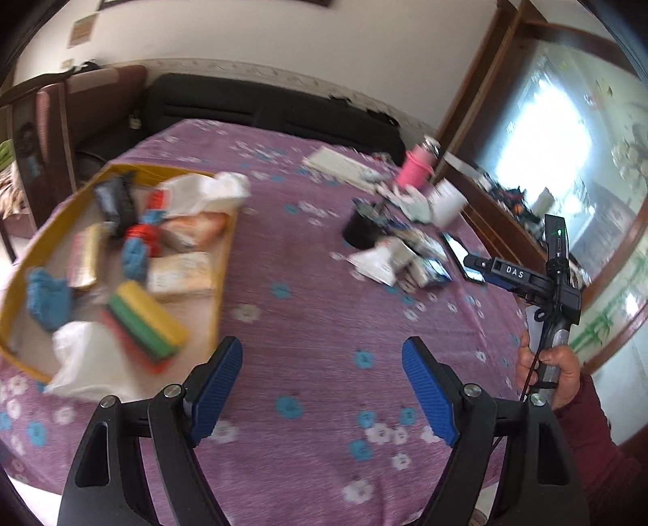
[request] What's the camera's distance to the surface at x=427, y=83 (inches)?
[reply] about 54.5 inches
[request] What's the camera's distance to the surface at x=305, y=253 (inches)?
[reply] about 13.0 inches
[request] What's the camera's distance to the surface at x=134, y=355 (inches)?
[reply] about 5.6 inches
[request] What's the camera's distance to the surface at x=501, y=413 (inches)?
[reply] about 2.2 inches
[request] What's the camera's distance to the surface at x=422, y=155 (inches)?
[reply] about 24.5 inches
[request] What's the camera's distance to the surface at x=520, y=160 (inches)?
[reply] about 41.0 inches
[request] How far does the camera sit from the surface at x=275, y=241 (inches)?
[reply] about 12.8 inches
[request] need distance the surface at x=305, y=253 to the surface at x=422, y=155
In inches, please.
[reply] about 20.9 inches
